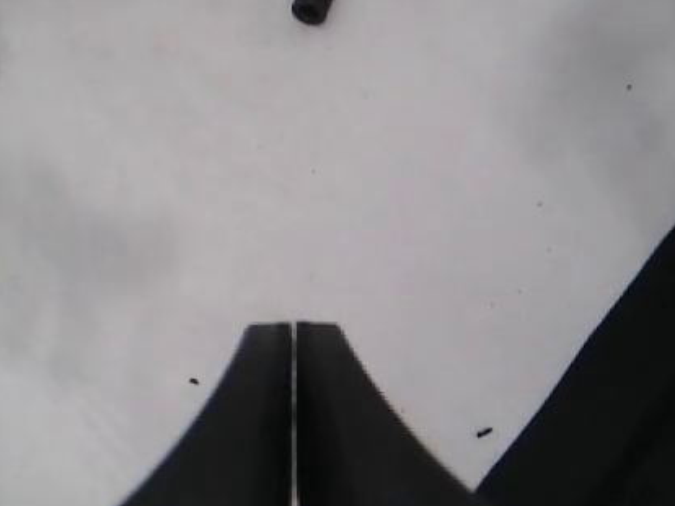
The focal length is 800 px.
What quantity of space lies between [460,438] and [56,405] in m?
0.173

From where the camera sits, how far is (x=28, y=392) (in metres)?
0.308

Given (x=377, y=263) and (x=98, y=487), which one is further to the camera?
(x=377, y=263)

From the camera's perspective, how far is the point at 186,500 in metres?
0.075

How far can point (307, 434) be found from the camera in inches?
3.92

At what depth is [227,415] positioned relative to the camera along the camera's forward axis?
0.297ft

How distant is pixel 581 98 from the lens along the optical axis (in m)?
0.446

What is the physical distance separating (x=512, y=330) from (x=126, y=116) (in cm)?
20.6

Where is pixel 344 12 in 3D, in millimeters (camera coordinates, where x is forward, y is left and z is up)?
(404, -4, 123)

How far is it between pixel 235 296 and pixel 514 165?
0.165 m

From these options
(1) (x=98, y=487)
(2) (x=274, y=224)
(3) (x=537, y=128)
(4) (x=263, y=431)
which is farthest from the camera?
(3) (x=537, y=128)

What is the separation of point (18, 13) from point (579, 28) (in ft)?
0.992

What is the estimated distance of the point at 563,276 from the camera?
41.3 cm

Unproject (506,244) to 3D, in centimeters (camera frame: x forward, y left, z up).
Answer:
(40.5, -8.3, 0.5)

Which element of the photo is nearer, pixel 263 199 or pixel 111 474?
pixel 111 474

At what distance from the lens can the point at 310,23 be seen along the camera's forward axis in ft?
1.283

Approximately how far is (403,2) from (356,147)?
0.091 m

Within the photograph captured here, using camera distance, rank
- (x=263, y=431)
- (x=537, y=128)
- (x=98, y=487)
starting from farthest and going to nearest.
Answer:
1. (x=537, y=128)
2. (x=98, y=487)
3. (x=263, y=431)

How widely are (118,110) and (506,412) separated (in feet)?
0.727

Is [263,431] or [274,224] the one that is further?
[274,224]

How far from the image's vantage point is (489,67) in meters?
0.429

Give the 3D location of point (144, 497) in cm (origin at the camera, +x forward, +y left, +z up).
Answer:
(7.5, 1.8, -2.2)

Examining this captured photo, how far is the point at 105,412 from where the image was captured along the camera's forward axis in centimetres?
31.7
